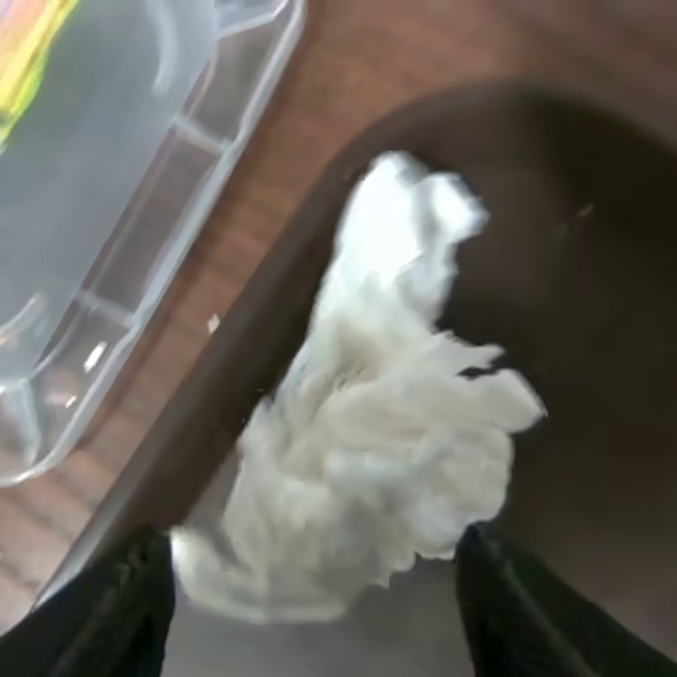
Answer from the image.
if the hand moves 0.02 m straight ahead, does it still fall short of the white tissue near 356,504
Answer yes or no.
no
